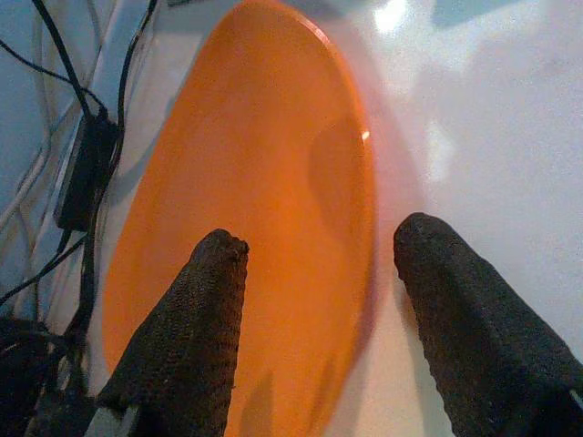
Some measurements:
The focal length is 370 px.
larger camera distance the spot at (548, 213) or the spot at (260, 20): The spot at (260, 20)
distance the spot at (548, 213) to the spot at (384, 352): 5.7 centimetres
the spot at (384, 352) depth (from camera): 10.9 centimetres
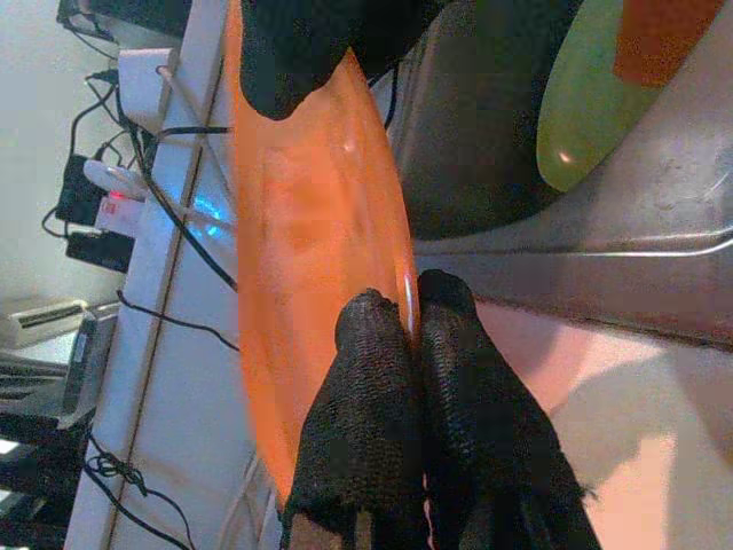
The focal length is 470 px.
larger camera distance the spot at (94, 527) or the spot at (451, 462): The spot at (94, 527)
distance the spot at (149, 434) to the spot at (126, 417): 3.1 centimetres
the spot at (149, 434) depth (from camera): 49.9 centimetres
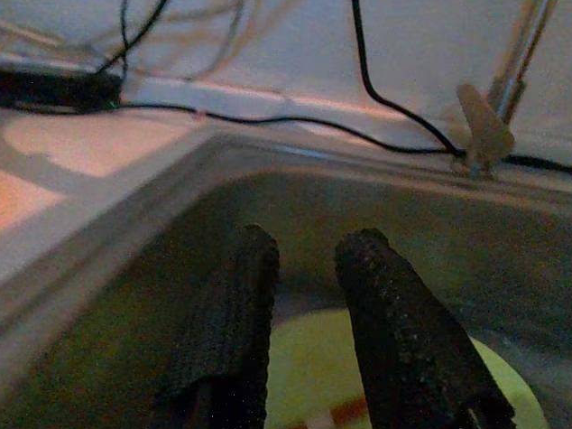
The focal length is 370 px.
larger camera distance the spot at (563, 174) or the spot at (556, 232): The spot at (563, 174)
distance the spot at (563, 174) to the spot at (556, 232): 9.1 centimetres
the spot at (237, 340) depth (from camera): 6.2 centimetres
